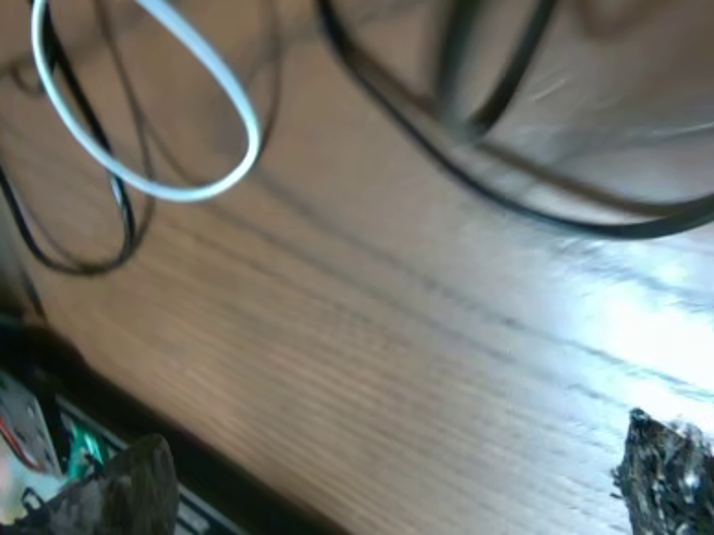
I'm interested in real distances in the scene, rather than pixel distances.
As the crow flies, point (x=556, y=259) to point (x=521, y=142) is 2.8 centimetres.
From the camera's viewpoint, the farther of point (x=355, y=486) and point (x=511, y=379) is point (x=355, y=486).
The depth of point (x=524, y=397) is 15.5 centimetres.
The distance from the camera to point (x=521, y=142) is 13.0 centimetres.
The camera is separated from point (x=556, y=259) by 13.5 centimetres.
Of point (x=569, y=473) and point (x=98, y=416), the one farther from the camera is point (x=98, y=416).
